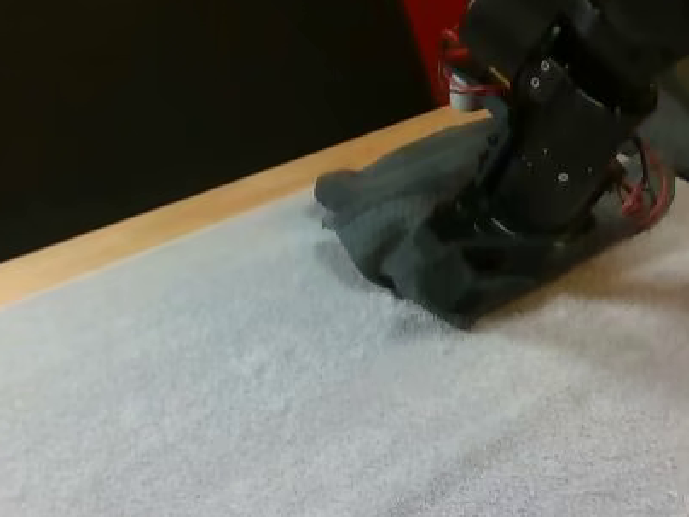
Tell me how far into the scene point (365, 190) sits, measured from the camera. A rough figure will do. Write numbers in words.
fifty-six centimetres
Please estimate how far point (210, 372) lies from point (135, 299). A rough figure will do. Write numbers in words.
seven centimetres
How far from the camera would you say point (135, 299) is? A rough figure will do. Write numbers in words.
fifty-five centimetres
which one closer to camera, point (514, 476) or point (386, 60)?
point (514, 476)
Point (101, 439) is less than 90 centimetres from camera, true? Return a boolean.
true
